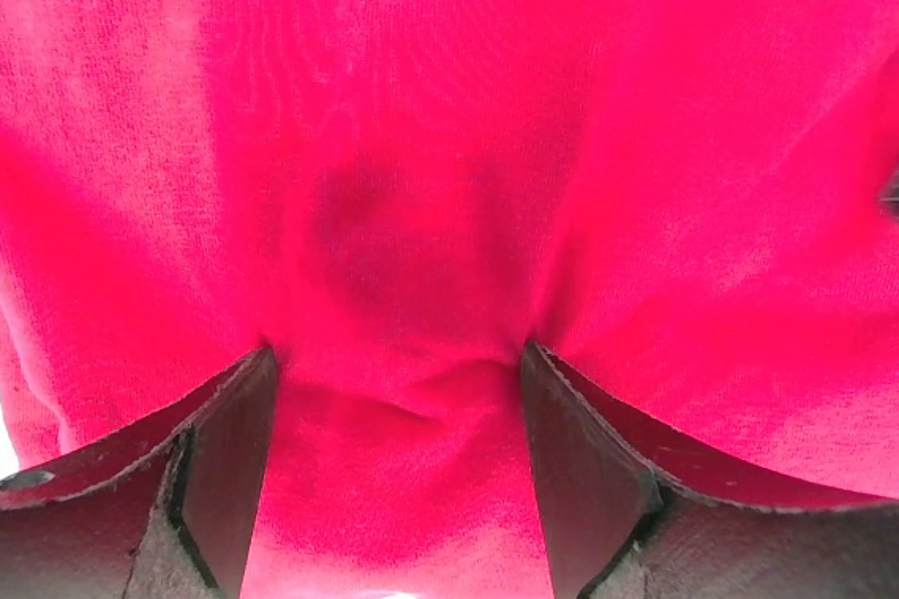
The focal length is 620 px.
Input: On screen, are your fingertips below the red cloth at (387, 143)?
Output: Yes
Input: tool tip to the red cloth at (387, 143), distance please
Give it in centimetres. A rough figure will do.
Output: About 6 centimetres
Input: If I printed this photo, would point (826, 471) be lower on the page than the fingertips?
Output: Yes
